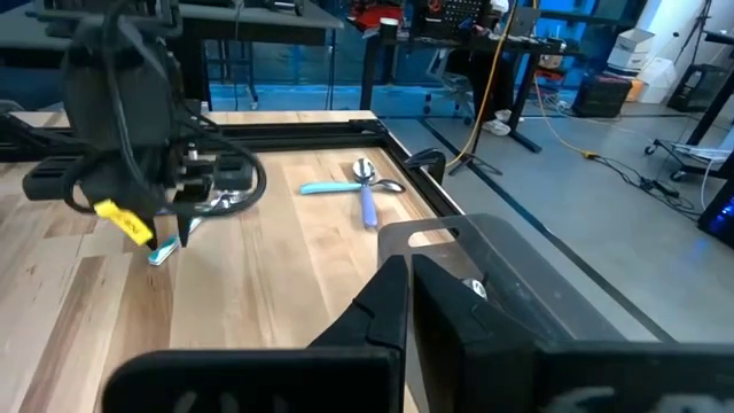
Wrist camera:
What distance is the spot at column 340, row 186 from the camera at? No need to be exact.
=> 0.5 meters.
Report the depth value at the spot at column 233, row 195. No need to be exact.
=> 0.4 meters.
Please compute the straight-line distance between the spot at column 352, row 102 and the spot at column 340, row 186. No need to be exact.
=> 2.8 meters.
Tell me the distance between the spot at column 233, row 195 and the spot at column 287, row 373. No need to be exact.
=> 0.3 meters.
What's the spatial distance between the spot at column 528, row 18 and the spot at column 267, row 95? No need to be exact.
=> 2.1 meters.
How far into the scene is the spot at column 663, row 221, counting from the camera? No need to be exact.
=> 2.3 meters.
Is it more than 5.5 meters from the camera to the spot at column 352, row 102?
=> No.
